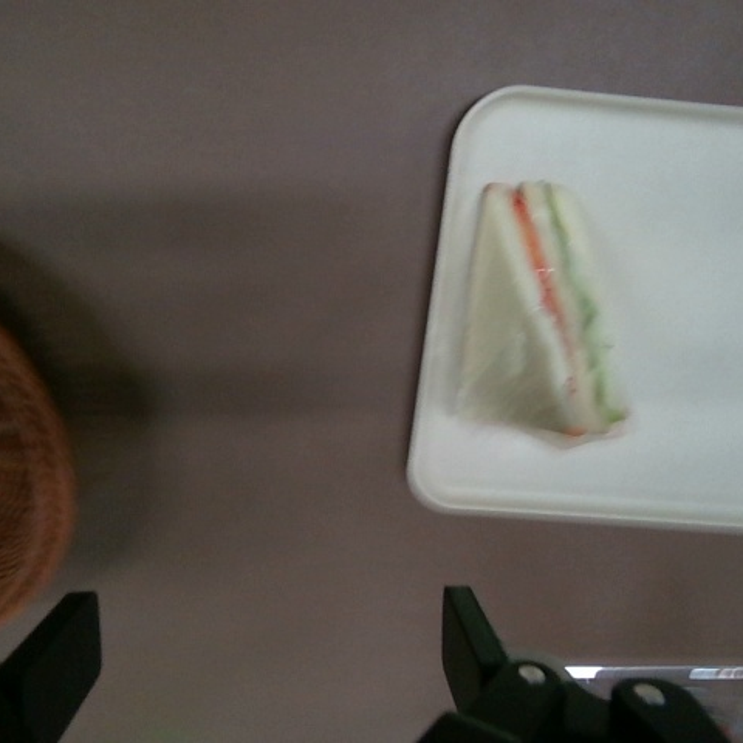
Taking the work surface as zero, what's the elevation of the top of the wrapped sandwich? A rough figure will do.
10 centimeters
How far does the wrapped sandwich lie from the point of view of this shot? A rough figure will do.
31 centimeters
